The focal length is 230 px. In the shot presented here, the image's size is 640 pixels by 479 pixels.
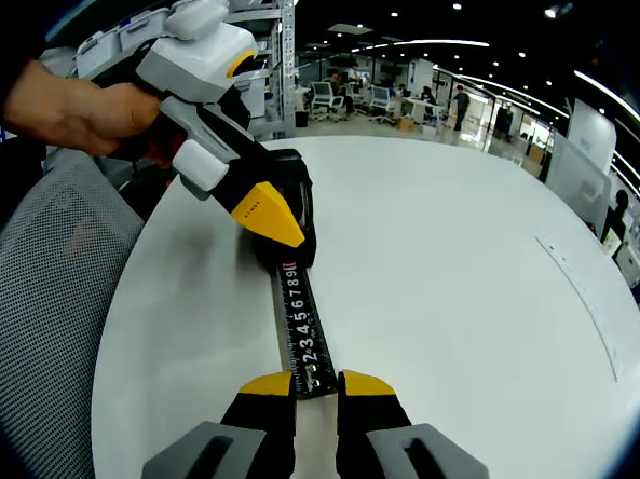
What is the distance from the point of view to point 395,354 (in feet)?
0.44

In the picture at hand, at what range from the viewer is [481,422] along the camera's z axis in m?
0.09

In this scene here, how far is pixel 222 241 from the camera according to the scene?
0.22 meters

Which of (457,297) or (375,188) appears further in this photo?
(375,188)

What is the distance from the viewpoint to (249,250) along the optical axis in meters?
0.21

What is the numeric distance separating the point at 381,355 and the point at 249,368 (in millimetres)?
87

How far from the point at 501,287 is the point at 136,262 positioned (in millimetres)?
387

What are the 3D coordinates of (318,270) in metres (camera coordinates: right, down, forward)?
(-0.001, 0.026, 0.190)

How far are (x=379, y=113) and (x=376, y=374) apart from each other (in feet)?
15.52

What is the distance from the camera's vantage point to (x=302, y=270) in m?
0.17

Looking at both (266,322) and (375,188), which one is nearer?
(266,322)

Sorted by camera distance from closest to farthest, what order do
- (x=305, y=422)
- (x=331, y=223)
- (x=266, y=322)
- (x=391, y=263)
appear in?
(x=305, y=422), (x=266, y=322), (x=391, y=263), (x=331, y=223)

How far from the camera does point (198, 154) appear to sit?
11.3 centimetres

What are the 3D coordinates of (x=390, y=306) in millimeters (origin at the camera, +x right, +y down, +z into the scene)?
(54, 51, 164)

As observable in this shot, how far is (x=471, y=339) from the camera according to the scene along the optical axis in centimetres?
13.9

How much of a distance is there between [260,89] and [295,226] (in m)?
1.00

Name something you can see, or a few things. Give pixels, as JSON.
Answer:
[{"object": "grey mesh chair", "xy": [45, 309]}]

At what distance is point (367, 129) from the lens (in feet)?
11.20
